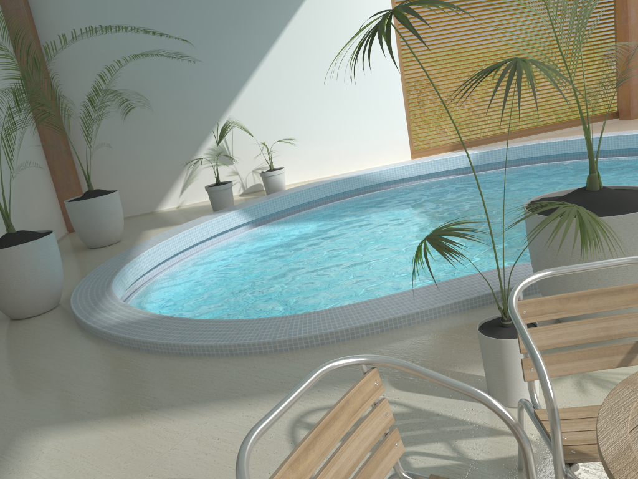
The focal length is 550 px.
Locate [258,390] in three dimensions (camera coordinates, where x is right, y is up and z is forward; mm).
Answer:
(-308, -773, 2827)

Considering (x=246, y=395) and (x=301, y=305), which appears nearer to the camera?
(x=246, y=395)

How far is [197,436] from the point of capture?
2.52 meters

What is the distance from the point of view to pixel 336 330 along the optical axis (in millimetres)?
3188

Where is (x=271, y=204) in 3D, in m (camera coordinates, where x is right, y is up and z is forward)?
(-0.67, 0.50, 7.87)

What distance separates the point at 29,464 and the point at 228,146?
22.7 ft

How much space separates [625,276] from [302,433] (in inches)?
64.8

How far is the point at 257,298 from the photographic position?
4945 millimetres

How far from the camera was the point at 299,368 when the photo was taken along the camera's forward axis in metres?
2.98

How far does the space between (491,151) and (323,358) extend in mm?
6628

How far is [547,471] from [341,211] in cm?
603

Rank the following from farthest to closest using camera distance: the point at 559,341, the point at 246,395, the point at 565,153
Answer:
the point at 565,153 → the point at 246,395 → the point at 559,341

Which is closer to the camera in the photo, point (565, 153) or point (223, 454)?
point (223, 454)

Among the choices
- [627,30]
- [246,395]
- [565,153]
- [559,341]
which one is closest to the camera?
[559,341]

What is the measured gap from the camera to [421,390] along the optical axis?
2.57 m

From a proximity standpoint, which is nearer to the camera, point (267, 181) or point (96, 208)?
point (96, 208)

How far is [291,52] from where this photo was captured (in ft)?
28.9

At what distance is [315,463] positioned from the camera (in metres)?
1.23

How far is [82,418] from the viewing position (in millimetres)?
2862

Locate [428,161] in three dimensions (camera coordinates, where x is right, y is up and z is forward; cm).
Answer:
(175, 124, 878)

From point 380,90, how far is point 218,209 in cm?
341

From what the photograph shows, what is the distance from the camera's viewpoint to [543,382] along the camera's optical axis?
143cm

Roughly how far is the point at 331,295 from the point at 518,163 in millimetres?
5427
